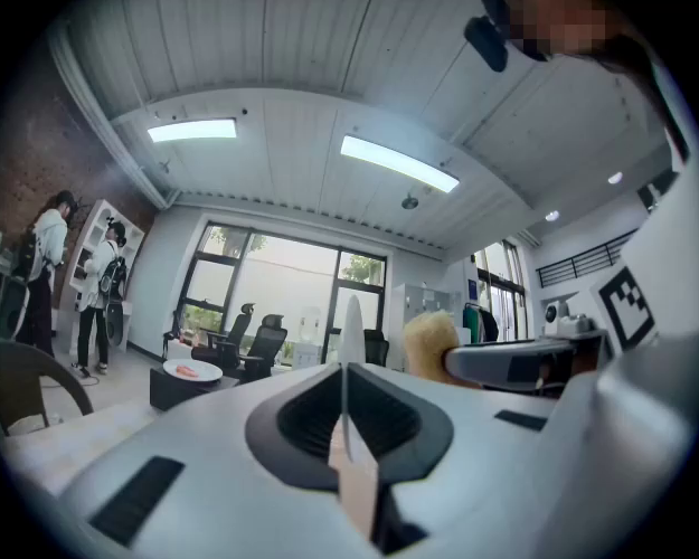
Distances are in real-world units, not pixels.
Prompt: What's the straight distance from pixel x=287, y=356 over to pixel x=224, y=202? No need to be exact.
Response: 2.8 metres

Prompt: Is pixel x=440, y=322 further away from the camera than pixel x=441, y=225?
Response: no

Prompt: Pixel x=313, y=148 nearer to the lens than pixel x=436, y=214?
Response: yes

